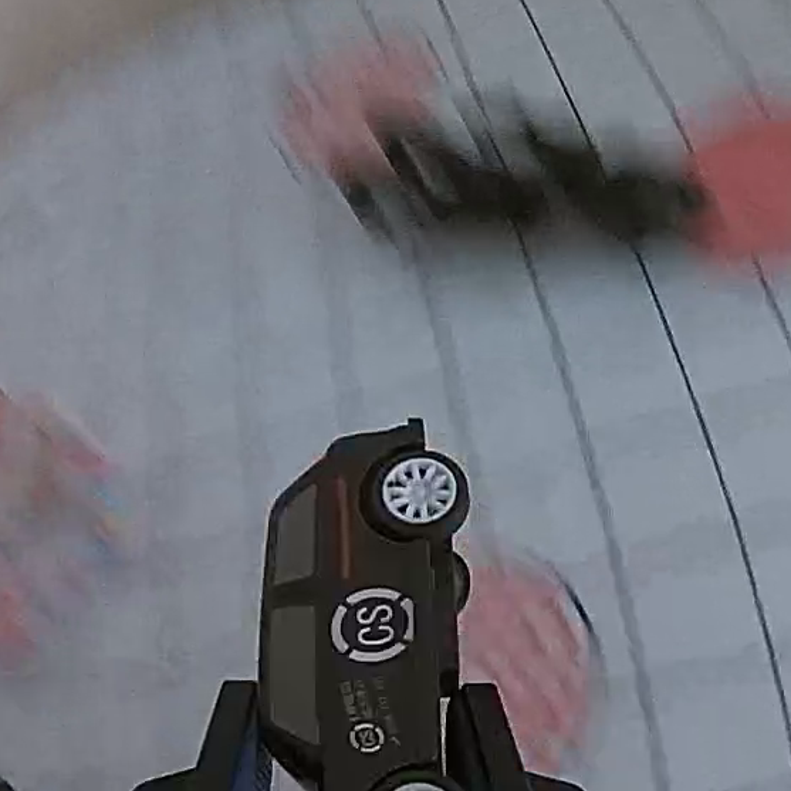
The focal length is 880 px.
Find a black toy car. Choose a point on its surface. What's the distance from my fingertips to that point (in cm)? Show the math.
Where the fingertips would meet: pixel (336, 726), depth ≈ 12.9 cm
Black toy car: pixel (359, 568), depth ≈ 11.1 cm
Ahead = object depth - fingertip depth = 11.1 - 12.9 = -1.8 cm
Right of the fingertips ≈ 0.3 cm
Down from the fingertips ≈ -2.6 cm
Straight-line distance = √(ahead² + right² + down²) = √((-1.8)² + 0.3² + (-2.6)²) = 3.2 cm
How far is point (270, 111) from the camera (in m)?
0.293
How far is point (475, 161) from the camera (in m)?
0.246
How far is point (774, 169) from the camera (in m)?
0.205
